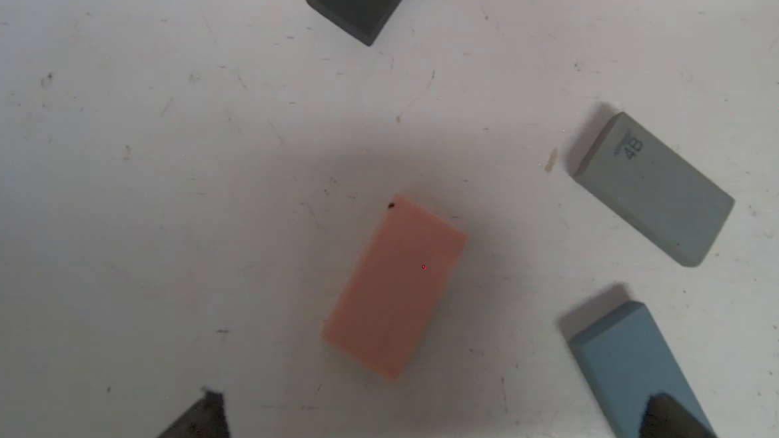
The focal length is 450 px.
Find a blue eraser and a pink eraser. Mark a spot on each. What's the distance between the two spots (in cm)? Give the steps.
Blue eraser: at (618, 367), depth ≈ 13.1 cm
Pink eraser: at (394, 287), depth ≈ 12.9 cm
Difference in the image plane ≈ 6.9 cm
Depth difference = 13.1 − 12.9 = 0.2 cm
Total distance = √(difference in the image plane² + depth difference²) = √(6.9² + 0.2²) = 6.9 cm
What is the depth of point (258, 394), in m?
0.131
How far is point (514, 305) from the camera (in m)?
0.140
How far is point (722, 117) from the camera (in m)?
0.155
